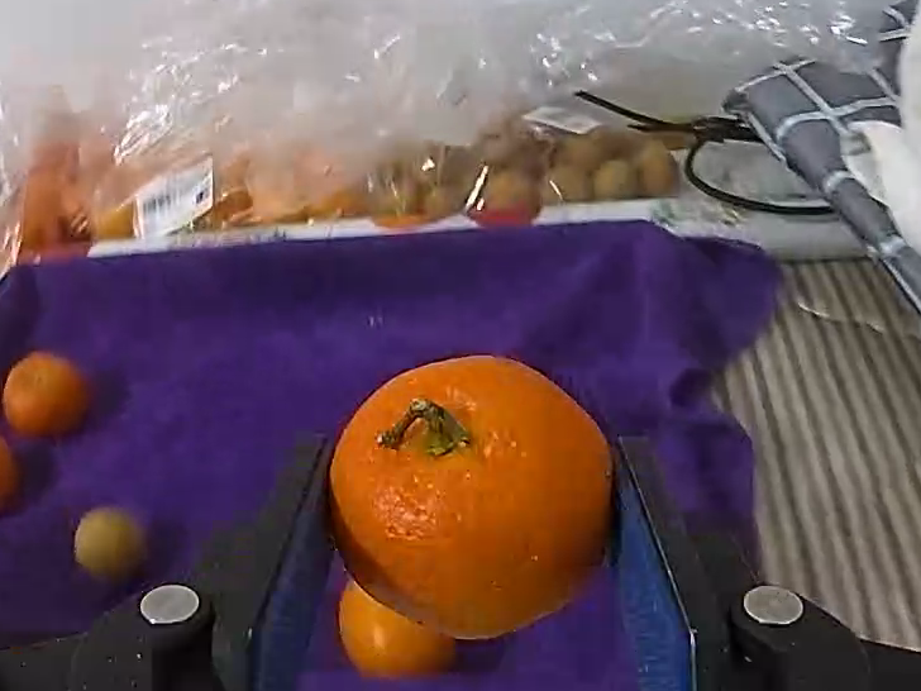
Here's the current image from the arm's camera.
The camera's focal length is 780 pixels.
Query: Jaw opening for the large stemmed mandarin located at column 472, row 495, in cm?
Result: 3.9 centimeters
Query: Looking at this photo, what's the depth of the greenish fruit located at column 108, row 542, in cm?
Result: 23.7 centimeters
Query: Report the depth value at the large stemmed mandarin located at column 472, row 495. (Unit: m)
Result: 0.097 meters
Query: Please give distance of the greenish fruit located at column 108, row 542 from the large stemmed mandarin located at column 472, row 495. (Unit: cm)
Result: 19.9 centimeters
